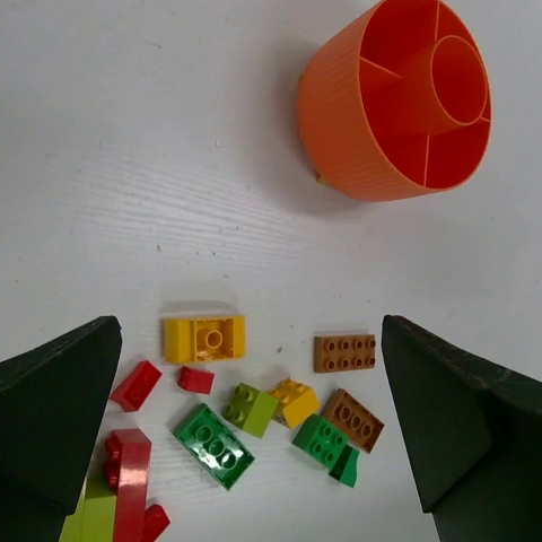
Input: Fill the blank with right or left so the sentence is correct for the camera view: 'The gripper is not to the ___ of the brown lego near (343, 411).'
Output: right
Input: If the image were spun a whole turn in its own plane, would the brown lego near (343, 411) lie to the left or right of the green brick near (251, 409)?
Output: right
